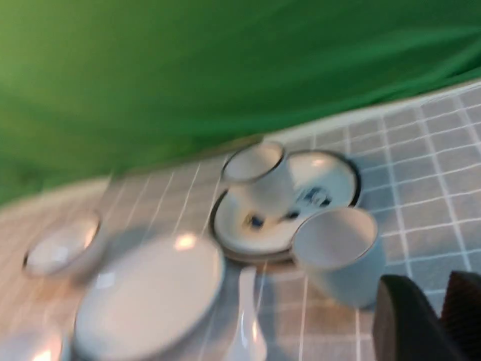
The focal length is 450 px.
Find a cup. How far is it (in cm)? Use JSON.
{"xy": [337, 243], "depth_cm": 40.4}
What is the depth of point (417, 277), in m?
0.403
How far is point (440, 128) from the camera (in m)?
0.539
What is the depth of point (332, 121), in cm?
61.4
